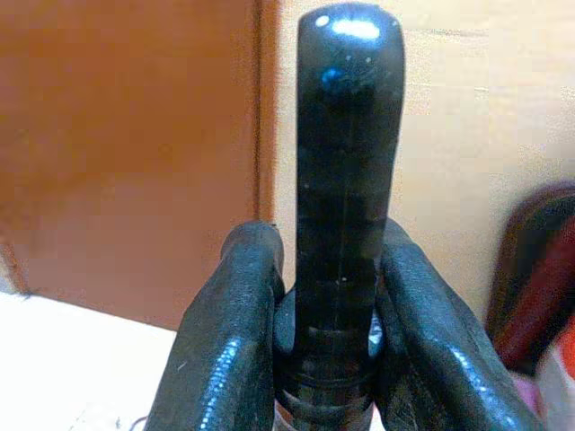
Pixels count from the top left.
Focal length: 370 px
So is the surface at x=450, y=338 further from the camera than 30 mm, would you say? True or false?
True.
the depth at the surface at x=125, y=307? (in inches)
39.9 in.
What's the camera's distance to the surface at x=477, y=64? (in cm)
51.0 cm.
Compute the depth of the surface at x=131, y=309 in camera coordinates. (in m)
1.011 m.
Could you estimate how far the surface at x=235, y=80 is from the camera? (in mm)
616 mm.
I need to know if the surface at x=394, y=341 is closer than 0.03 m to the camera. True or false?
False.
